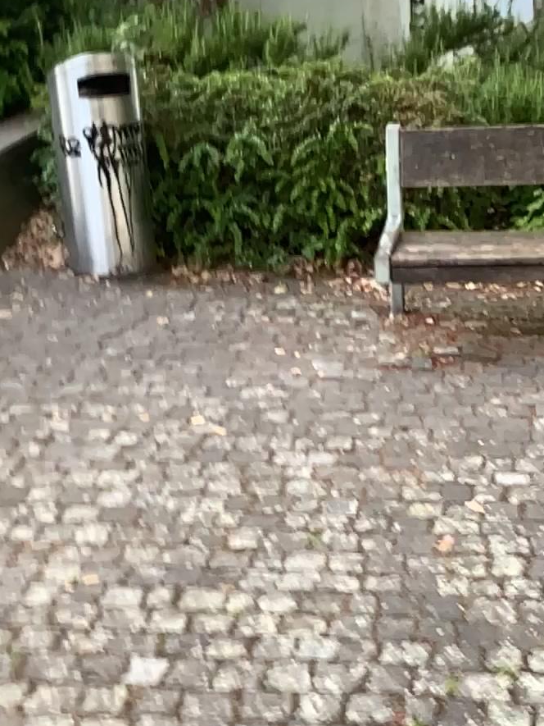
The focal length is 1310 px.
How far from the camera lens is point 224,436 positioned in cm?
392

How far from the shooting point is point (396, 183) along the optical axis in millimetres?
4794

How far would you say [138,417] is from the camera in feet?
13.5

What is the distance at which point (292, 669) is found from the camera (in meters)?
2.68

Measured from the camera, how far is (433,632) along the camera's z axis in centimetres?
279

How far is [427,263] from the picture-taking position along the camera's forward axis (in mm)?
4542

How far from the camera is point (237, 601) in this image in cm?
297

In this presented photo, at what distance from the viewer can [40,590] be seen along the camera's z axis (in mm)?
3069

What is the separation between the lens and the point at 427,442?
3.82 m
